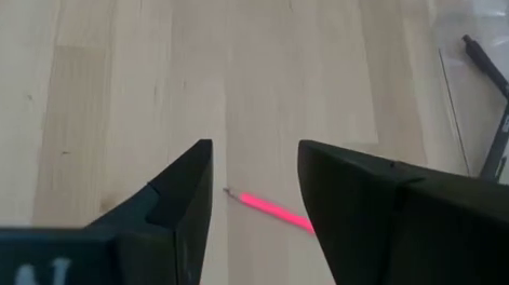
After a 180-degree roll of the camera about its lens axis, is the pink pencil at (248, 200) pictured to the right or left of the black pen at (495, 160)?
Right
Reading across the image the way English is read, which one comes earlier, the pink pencil at (248, 200) or the black pen at (495, 160)?
The pink pencil
